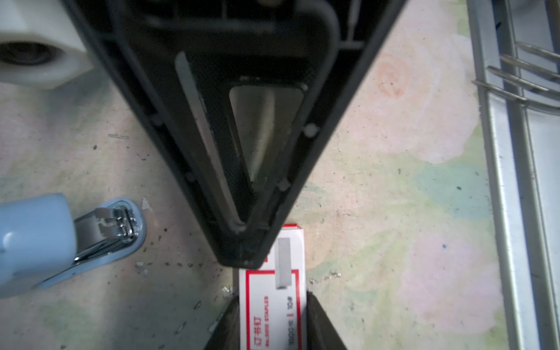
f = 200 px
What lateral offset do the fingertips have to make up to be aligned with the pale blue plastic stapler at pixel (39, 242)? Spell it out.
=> Eight centimetres to the left
